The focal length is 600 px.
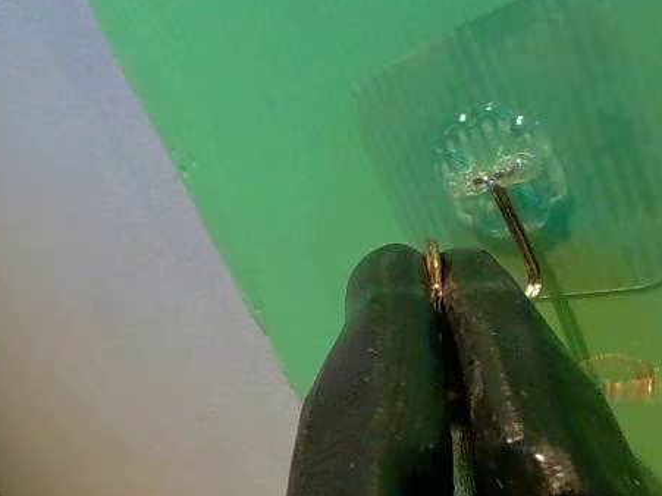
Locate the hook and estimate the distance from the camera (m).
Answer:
(508, 214), 0.120 m

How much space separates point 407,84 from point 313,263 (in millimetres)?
64

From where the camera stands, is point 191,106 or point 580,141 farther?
point 191,106

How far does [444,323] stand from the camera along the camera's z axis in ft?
0.264

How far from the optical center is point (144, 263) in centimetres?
24.5

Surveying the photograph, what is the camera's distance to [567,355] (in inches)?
2.67

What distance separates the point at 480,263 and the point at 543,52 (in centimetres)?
4.1

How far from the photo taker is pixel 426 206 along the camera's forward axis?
0.432 ft

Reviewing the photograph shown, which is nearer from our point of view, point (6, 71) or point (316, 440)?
point (316, 440)

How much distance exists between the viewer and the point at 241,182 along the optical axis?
17.2 cm

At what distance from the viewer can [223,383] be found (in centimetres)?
24.8

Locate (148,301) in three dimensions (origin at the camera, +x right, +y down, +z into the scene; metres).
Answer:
(-0.076, 0.022, 0.258)

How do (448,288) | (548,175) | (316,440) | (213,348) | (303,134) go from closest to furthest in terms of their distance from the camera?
(316,440) → (448,288) → (548,175) → (303,134) → (213,348)

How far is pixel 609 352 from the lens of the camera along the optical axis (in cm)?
11.9

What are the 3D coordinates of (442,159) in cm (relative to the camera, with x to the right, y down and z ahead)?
(2.4, -1.9, 12.3)

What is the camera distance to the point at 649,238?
105 millimetres

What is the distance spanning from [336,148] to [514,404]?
9.2 cm

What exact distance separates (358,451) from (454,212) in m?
0.079
